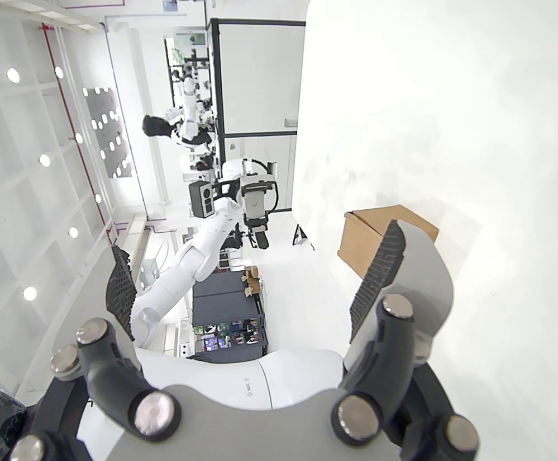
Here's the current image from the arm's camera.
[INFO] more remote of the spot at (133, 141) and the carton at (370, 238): spot at (133, 141)
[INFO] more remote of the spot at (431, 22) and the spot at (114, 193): spot at (114, 193)
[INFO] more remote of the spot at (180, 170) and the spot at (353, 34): spot at (180, 170)
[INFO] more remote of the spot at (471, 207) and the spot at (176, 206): spot at (176, 206)
